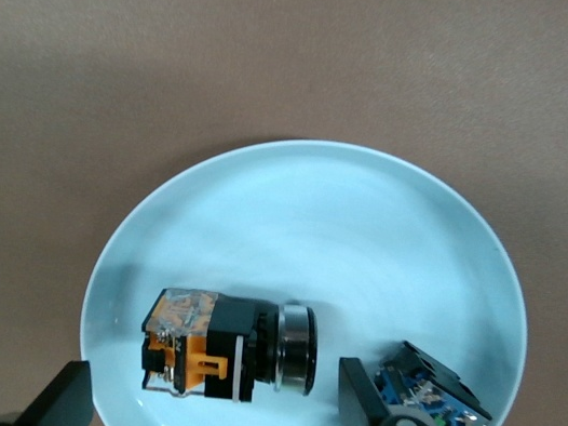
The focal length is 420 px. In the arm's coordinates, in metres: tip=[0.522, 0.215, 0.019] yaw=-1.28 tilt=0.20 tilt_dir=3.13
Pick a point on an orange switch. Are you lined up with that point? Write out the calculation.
Orange switch: pixel (225, 347)
Going straight down, the gripper lands at: (217, 367)
Offset right in the picture ≈ 0.004 m
Offset up in the picture ≈ 0.013 m
Picture right, in the arm's axes = (cos(yaw), sin(yaw)) = (cos(-1.28), sin(-1.28)) = (0.287, -0.958)
Picture up, in the arm's axes = (-sin(yaw), cos(yaw)) = (0.958, 0.287)
Move = offset right * picture right + offset up * picture up = 0.004 * (0.287, -0.958) + 0.013 * (0.958, 0.287) = (0.014, 0.000) m
Target = tip + move = (0.522, 0.215) + (0.014, 0.000) = (0.536, 0.215) m
Length of the move = sqrt(0.014^2 + 0.000^2) = 0.014 m
Lined up (within 0.02 m)? 0.014 < 0.02, so yes
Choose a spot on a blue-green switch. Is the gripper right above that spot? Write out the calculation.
Blue-green switch: pixel (429, 394)
Going straight down, the gripper lands at: (217, 367)
Offset right in the picture ≈ 0.084 m
Offset up in the picture ≈ -0.013 m
Picture right, in the arm's axes = (cos(yaw), sin(yaw)) = (cos(-1.28), sin(-1.28)) = (0.287, -0.958)
Picture up, in the arm's axes = (-sin(yaw), cos(yaw)) = (0.958, 0.287)
Move = offset right * picture right + offset up * picture up = 0.084 * (0.287, -0.958) + (-0.013) * (0.958, 0.287) = (0.012, -0.084) m
Target = tip + move = (0.522, 0.215) + (0.012, -0.084) = (0.534, 0.131) m
Length of the move = sqrt(0.012^2 + (-0.084)^2) = 0.085 m
Lined up (within 0.02 m)? 0.085 >= 0.02, so no
